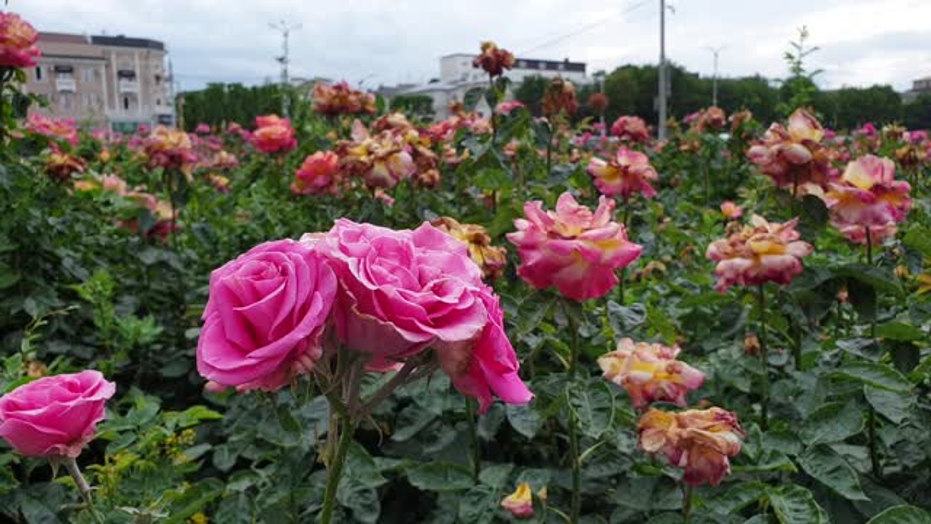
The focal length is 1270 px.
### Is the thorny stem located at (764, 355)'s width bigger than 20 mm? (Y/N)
N

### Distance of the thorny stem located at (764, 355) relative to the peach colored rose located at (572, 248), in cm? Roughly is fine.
22 cm

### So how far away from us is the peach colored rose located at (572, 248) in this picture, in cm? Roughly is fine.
106 cm

